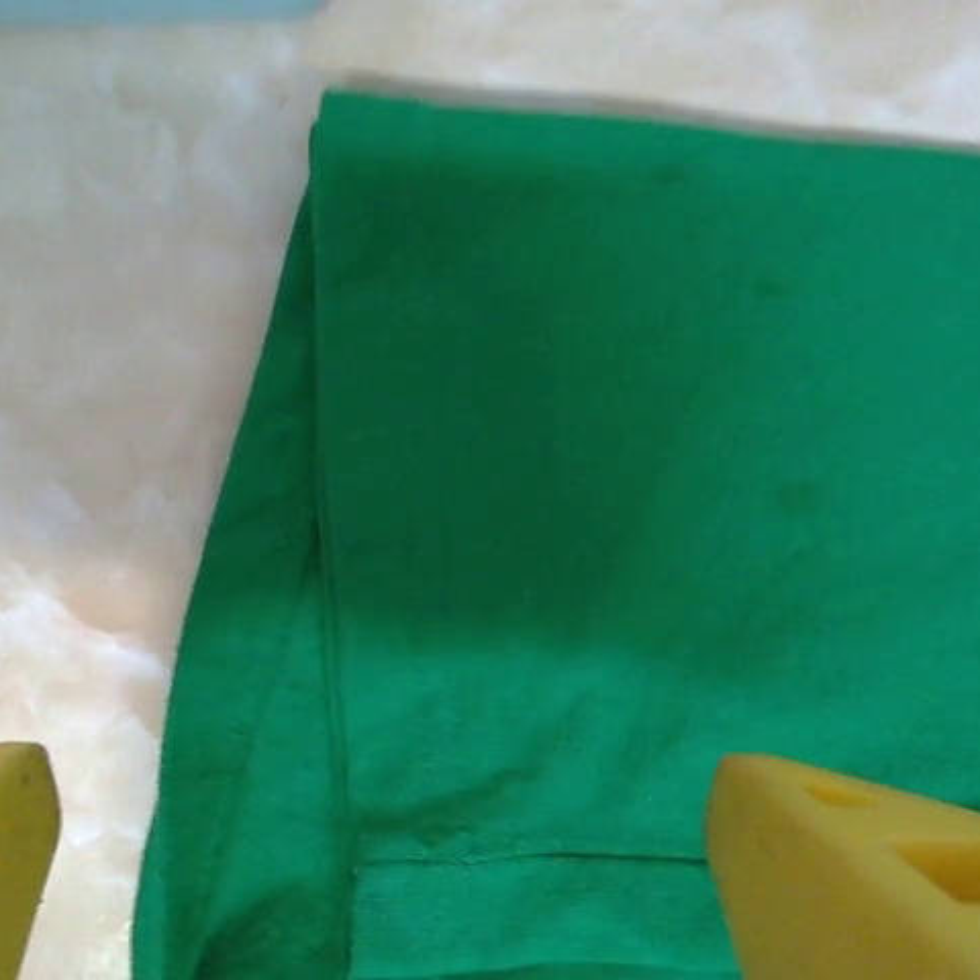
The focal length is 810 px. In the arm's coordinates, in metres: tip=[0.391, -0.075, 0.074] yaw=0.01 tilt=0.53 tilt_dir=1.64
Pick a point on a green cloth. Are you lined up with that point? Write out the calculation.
Green cloth: at (638, 474)
Where the gripper would land: (392, 703)
Offset right in the picture ≈ 0.045 m
Offset up in the picture ≈ 0.043 m
Picture right, in the arm's axes = (cos(yaw), sin(yaw)) = (cos(0.01), sin(0.01)) = (1.000, 0.010)
Picture up, in the arm's axes = (-sin(yaw), cos(yaw)) = (-0.010, 1.000)
Move = offset right × picture right + offset up × picture up = 0.045 × (1.000, 0.010) + 0.043 × (-0.010, 1.000) = (0.045, 0.043) m
Target = tip + move = (0.391, -0.075) + (0.045, 0.043) = (0.436, -0.032) m
Length of the move = √(0.045² + 0.043²) = 0.062 m
Lined up (within 0.02 m)? 0.062 ≥ 0.02, so no
